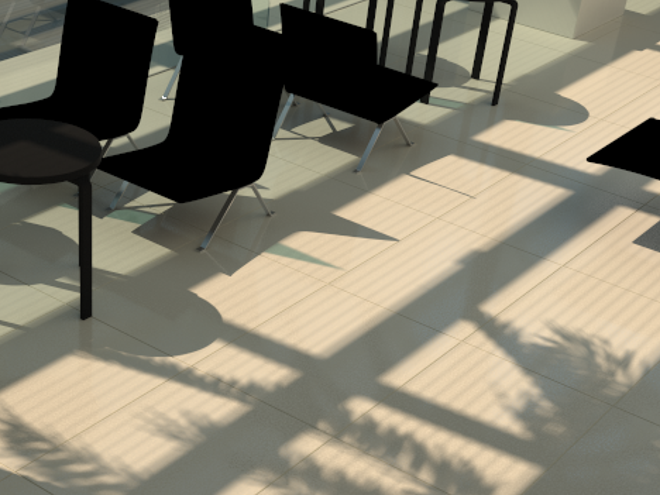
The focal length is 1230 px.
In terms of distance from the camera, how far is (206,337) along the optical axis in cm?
602

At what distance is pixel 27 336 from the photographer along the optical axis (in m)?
5.85

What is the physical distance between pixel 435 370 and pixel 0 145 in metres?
2.32

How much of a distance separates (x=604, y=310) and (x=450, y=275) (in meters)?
0.83

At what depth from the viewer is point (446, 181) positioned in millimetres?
7997

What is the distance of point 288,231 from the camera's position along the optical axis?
714cm

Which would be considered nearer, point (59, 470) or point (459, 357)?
point (59, 470)

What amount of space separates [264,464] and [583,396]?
1671 millimetres

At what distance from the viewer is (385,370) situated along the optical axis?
5.93 m

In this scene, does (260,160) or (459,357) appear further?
(260,160)

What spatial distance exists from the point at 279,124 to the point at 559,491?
381cm

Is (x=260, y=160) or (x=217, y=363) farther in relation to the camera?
(x=260, y=160)

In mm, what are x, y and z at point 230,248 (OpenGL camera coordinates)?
(-549, -11, -6876)

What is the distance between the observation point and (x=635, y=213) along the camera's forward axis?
785 centimetres

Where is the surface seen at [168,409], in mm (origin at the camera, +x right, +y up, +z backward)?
(-718, -714, -5429)

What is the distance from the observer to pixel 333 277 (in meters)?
6.71

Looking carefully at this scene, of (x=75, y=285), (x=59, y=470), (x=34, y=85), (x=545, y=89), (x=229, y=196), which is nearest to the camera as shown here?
(x=59, y=470)

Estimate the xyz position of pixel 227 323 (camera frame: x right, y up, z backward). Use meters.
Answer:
(-0.51, -0.38, -6.16)

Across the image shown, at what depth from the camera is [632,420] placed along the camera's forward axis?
5.77m

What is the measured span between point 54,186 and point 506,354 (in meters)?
2.89

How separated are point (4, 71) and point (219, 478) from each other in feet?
12.6

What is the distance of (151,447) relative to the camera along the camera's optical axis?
5.16 m

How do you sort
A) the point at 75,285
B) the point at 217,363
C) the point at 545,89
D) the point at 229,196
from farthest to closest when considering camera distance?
the point at 545,89, the point at 229,196, the point at 75,285, the point at 217,363
